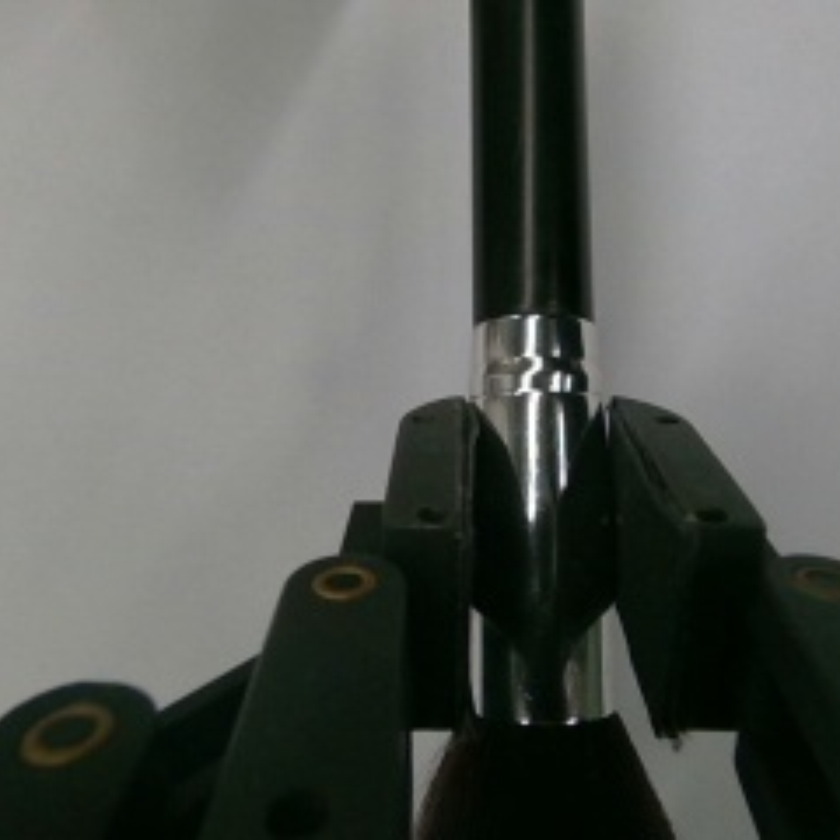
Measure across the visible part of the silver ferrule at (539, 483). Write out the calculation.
True size ~ 4.5 cm
Opposite edges: (537, 316), (542, 722)
Apparent size = sqrt((542 - 537)**2 + (722 - 316)**2) = 406 px
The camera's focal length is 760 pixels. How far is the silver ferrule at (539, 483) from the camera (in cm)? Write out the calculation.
Distance = focal length * true size / apparent size = 760 * 4.5 / 406 = 8.4 cm
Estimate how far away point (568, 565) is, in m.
0.09
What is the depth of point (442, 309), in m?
0.16
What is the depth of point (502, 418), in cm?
8.6
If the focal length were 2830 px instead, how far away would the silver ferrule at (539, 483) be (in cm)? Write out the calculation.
Distance = focal length * true size / apparent size = 2830 * 4.5 / 406 = 31.4 cm
